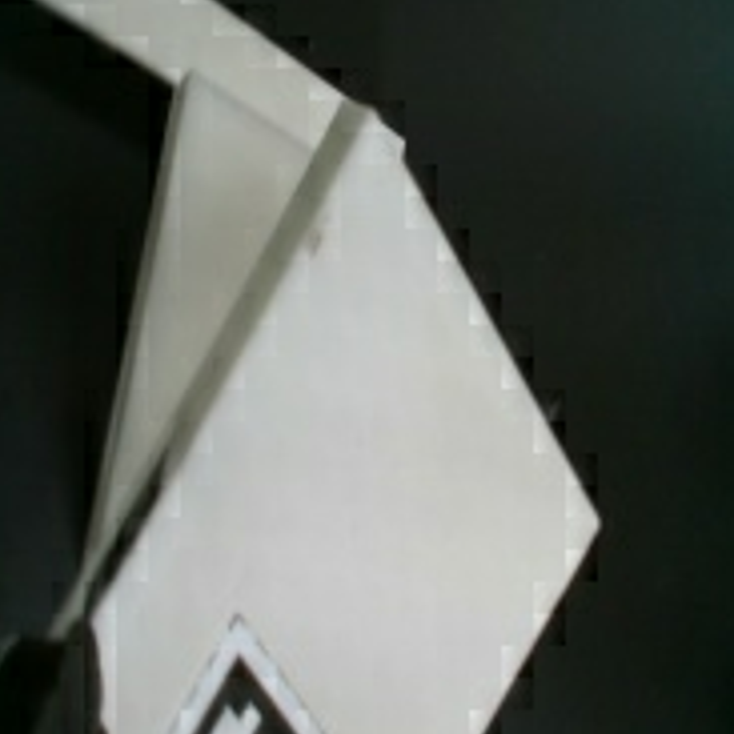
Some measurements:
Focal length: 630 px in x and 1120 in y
**Question:** dist the surface at (54, 246) to the surface at (118, 286)? Tell me briefly.
**Answer:** Around 2.4 centimeters.

**Question:** What is the true 3D distance from the surface at (182, 254) to the surface at (667, 411)? Answer in a sentence.
**Answer:** The distance is about 30.3 centimeters.

**Question:** For this photo, is the surface at (182, 254) or the surface at (659, 487) closer to the camera? Answer in a sentence.
**Answer:** That's the surface at (182, 254).

**Question:** Work out how far the surface at (447, 258) is from the camera's viewpoint. Answer in a sentence.
**Answer:** It's about 9.8 centimeters away.

